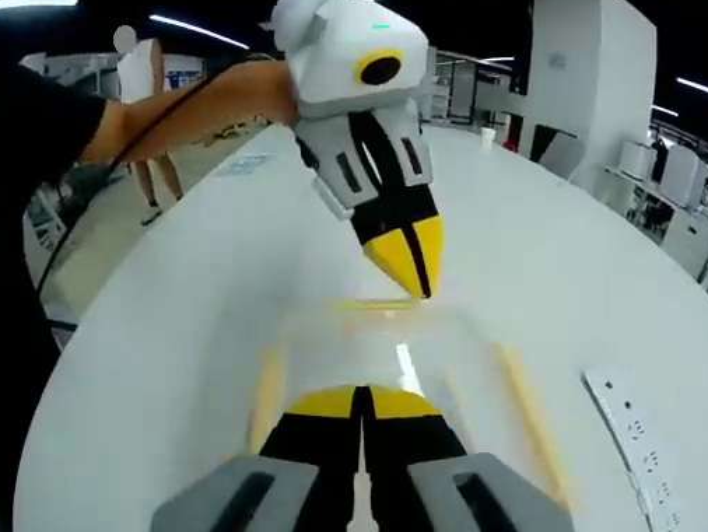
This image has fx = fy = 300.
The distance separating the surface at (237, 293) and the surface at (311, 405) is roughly 25.7 centimeters.
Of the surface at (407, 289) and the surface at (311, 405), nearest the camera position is the surface at (311, 405).
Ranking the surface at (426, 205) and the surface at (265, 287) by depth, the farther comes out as the surface at (265, 287).
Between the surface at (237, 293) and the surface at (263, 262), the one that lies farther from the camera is the surface at (263, 262).
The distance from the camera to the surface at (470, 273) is 36.6 centimeters.
